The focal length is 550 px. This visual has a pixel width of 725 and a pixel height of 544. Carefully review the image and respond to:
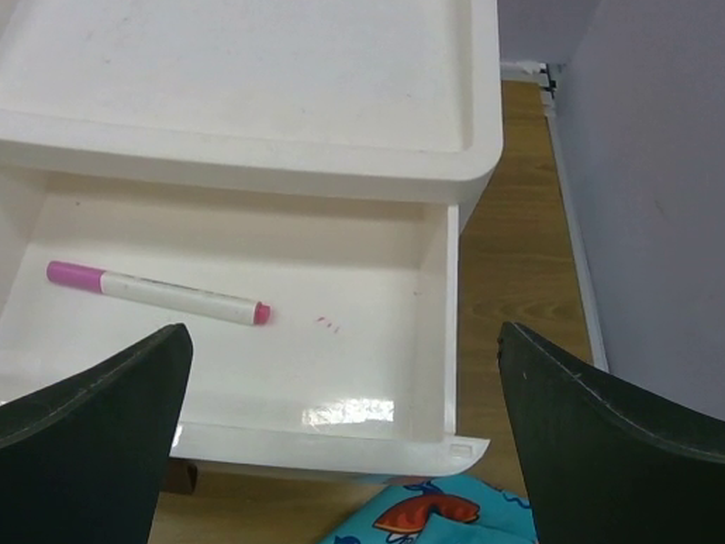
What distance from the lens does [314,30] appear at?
30.5 centimetres

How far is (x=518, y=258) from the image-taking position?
54.3 cm

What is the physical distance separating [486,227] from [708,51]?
236 millimetres

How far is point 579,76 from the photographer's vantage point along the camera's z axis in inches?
25.39

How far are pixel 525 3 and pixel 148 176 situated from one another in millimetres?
519

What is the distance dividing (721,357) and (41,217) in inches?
19.14

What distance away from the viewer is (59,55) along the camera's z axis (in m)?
0.279

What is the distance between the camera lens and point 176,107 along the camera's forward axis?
27.2 cm

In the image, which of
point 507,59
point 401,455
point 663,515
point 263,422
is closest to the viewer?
point 663,515

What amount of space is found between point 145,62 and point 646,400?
0.921 feet

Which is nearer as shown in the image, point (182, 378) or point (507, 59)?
point (182, 378)

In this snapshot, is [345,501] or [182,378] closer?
[182,378]

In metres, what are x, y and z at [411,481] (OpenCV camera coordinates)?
(0.021, 0.091, 0.242)

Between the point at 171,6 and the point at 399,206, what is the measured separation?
0.174 m

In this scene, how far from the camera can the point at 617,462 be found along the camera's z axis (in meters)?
0.080

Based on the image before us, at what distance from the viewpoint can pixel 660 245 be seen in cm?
49.4

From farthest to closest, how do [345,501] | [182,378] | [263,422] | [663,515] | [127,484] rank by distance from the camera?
[345,501] > [263,422] > [182,378] > [127,484] > [663,515]

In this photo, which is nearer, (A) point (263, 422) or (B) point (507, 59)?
(A) point (263, 422)

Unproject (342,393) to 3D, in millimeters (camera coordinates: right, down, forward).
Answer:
(-11, 66, 299)

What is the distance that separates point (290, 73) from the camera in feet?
0.948

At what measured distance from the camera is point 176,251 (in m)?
0.320

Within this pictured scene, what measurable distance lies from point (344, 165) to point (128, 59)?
0.130 meters

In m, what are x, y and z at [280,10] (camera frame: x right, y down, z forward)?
(-0.046, -0.148, 0.309)
